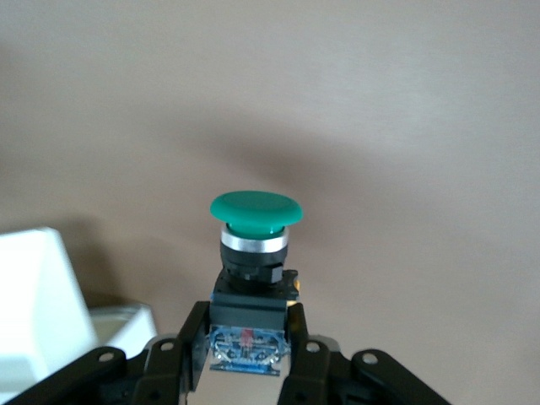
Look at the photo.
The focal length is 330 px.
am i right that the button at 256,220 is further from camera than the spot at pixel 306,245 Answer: No
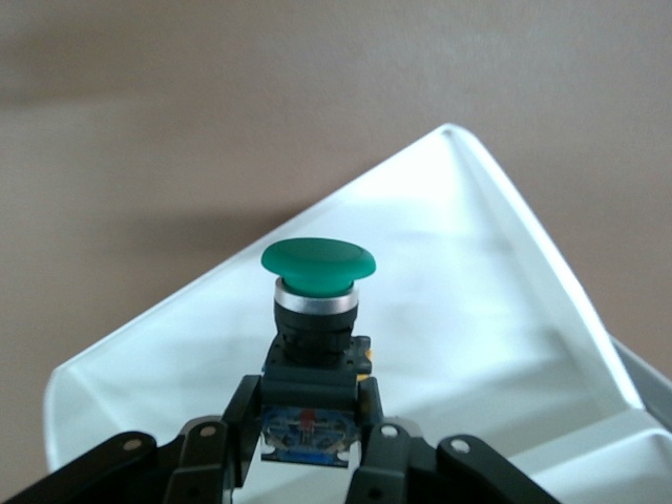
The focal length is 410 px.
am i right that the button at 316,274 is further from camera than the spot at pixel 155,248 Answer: No
